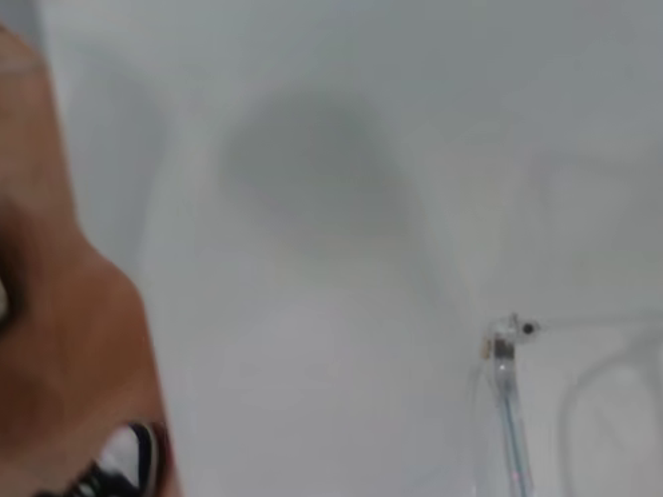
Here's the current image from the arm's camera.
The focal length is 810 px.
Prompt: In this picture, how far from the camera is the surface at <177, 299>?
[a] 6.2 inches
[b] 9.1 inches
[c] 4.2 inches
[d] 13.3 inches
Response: d

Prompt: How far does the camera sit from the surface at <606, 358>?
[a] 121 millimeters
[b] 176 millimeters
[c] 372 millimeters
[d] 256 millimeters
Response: d

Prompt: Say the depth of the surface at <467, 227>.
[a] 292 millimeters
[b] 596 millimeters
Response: a

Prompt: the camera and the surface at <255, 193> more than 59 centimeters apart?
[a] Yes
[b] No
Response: b

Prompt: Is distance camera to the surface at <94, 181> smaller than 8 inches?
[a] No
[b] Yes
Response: a

